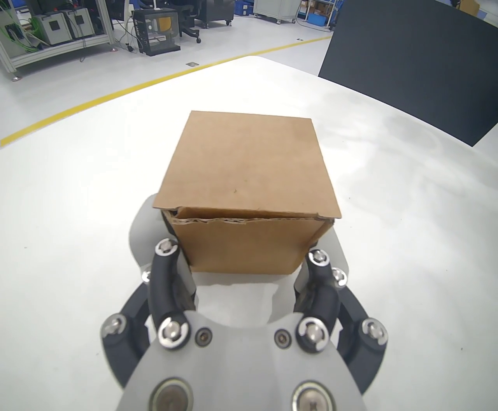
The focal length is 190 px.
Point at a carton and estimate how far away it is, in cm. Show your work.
Pixel: (246, 171)
Edge pixels: (159, 189), (336, 198)
Size in pixels = √((336 - 159)² + (198 - 189)²) = 177 px
Real size ≈ 8.4 cm
Distance from the camera = focal length × real size / size in pixels = 190 × 8.4 / 177 = 9.0 cm
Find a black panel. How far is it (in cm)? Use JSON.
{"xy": [408, 58], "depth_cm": 64.0}
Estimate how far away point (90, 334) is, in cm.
11.1
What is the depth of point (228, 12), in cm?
330.4
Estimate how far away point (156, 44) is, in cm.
210.4
